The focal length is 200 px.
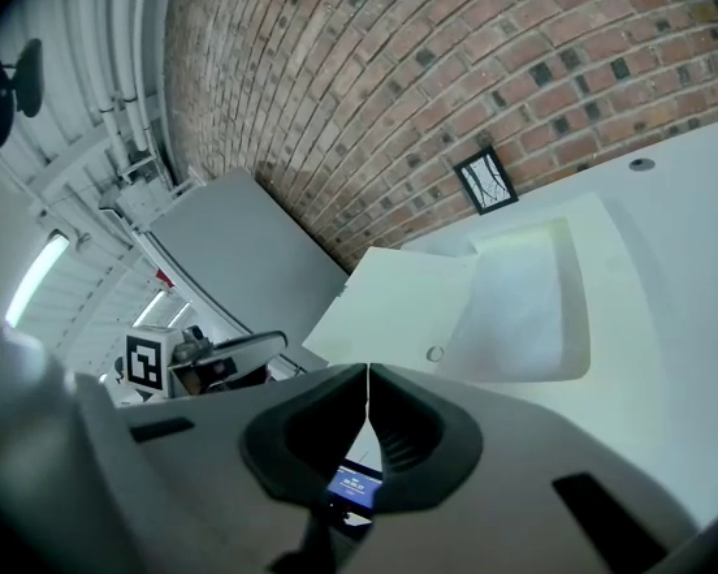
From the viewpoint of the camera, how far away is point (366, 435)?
0.282 metres

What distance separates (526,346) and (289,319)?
789mm

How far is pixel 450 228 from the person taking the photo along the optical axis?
1.797ft

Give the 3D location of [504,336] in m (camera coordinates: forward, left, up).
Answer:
(0.224, -0.193, -0.070)

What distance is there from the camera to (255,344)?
0.201 m

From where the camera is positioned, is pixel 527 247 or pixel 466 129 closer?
pixel 527 247

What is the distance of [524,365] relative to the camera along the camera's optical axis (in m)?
0.180

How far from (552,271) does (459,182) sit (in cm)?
35.8

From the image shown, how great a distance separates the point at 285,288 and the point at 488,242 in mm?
750

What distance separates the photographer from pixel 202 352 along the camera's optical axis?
19.8 cm

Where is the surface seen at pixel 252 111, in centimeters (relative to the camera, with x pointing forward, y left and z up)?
(56.4, 44.1, 69.3)

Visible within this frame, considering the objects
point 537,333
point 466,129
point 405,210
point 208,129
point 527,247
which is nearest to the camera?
point 537,333

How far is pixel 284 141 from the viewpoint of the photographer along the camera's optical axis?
2.058 ft

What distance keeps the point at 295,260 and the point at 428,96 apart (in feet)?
2.526

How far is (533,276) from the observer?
0.765ft

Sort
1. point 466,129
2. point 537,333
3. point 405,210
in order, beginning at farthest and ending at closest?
point 405,210
point 466,129
point 537,333

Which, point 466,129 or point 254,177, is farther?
point 254,177

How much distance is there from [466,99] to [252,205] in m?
0.867

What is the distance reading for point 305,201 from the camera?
2.761 feet

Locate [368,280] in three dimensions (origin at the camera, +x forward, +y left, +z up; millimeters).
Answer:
(486, -24, 16)

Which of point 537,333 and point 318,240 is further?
point 318,240

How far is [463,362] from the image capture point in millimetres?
250

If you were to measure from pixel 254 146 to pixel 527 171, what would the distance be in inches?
40.79
